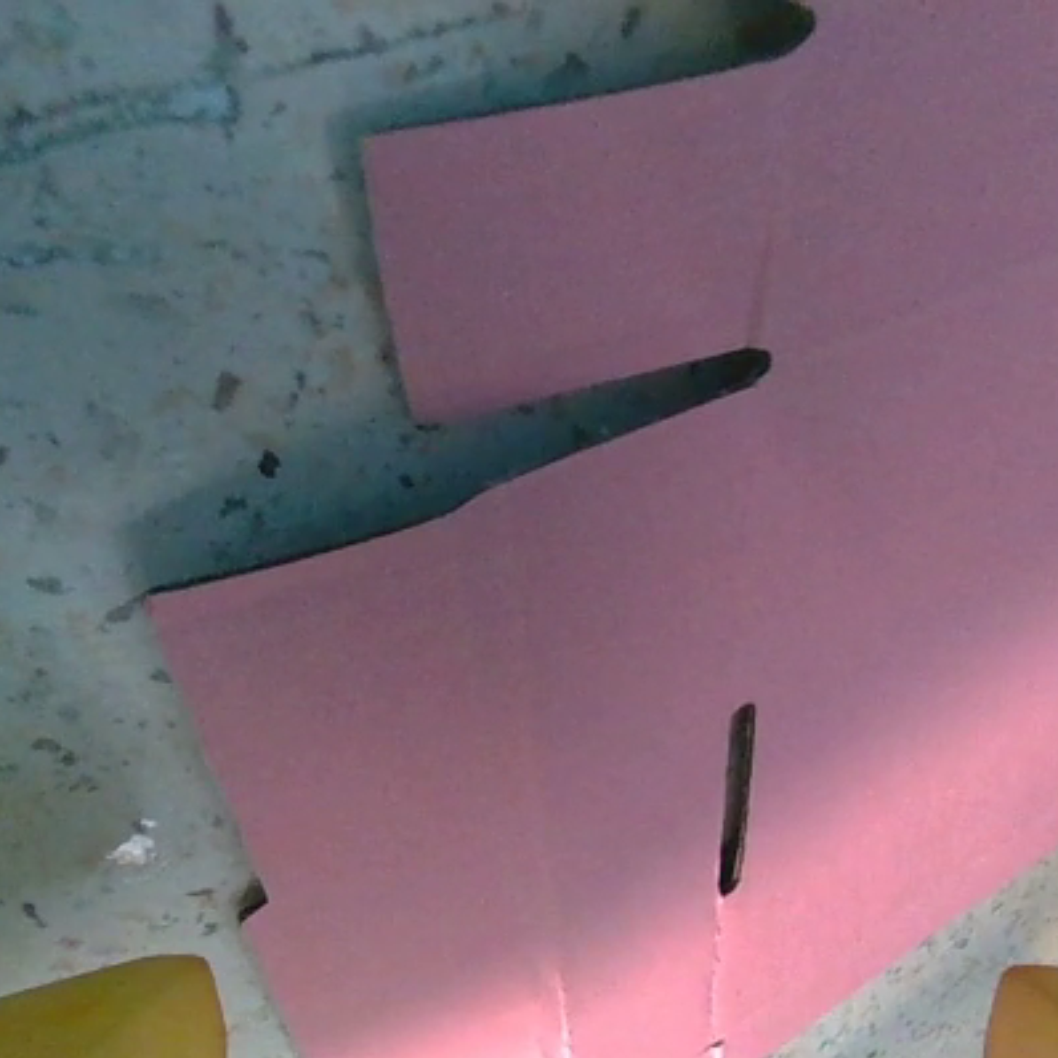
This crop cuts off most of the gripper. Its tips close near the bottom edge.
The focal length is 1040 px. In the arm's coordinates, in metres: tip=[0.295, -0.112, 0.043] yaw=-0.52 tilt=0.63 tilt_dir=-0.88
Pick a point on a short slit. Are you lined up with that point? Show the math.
Short slit: at (740, 796)
Spot straight below the gripper: (432, 788)
Error right in the image ≈ 0.046 m
Error up in the image ≈ -0.028 m
Image right, in the arm's axes = (cos(yaw), sin(yaw)) = (cos(-0.52), sin(-0.52)) = (0.868, -0.497)
Image up, in the arm's axes = (-sin(yaw), cos(yaw)) = (0.497, 0.868)
Move = error right · image right + error up · image up = 0.046 · (0.868, -0.497) + (-0.028) · (0.497, 0.868) = (0.026, -0.047) m
Target = tip + move = (0.295, -0.112) + (0.026, -0.047) = (0.321, -0.159) m
Length of the move = √(0.026² + (-0.047)²) = 0.054 m
Lined up (within 0.02 m)? 0.054 ≥ 0.02, so no
